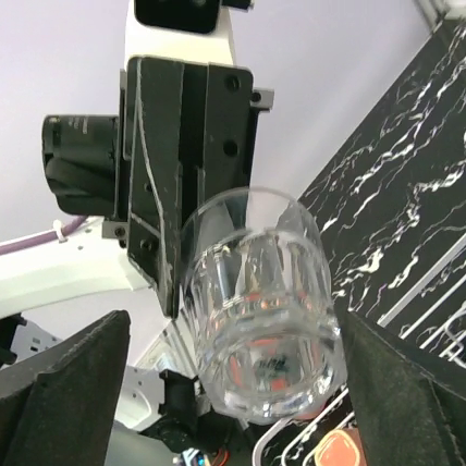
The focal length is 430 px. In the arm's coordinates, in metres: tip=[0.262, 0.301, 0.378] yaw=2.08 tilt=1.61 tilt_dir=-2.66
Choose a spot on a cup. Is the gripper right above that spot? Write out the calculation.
Cup: at (260, 320)
Where the gripper would land: (232, 321)
Gap right in the picture: about 0.017 m
Gap up in the picture: about -0.011 m
Picture right, in the arm's axes = (cos(yaw), sin(yaw)) = (cos(2.08), sin(2.08)) = (-0.487, 0.873)
Picture up, in the arm's axes = (-sin(yaw), cos(yaw)) = (-0.873, -0.487)
Move = gap right * picture right + gap up * picture up = 0.017 * (-0.487, 0.873) + (-0.011) * (-0.873, -0.487) = (0.001, 0.020) m
Target = tip + move = (0.262, 0.301) + (0.001, 0.020) = (0.263, 0.321) m
Length of the move = sqrt(0.001^2 + 0.020^2) = 0.02002 m
Lined up (within 0.02 m)? 0.02002 >= 0.02, so no
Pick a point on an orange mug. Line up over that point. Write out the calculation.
Orange mug: at (340, 462)
Where the gripper would land: (232, 321)
Gap right in the picture: about -0.113 m (measured in the arm's xy plane; from this camera angle, the point appears right of the landing spot)
Gap up in the picture: about 0.037 m (measured in the arm's xy plane; from this camera angle, the point appears below the landing spot)
Picture right, in the arm's axes = (cos(yaw), sin(yaw)) = (cos(2.08), sin(2.08)) = (-0.487, 0.873)
Picture up, in the arm's axes = (-sin(yaw), cos(yaw)) = (-0.873, -0.487)
Move = gap right * picture right + gap up * picture up = -0.113 * (-0.487, 0.873) + 0.037 * (-0.873, -0.487) = (0.023, -0.117) m
Target = tip + move = (0.262, 0.301) + (0.023, -0.117) = (0.285, 0.184) m
Length of the move = sqrt(0.023^2 + (-0.117)^2) = 0.119 m
Already lined up (within 0.02 m)? 0.119 >= 0.02, so no
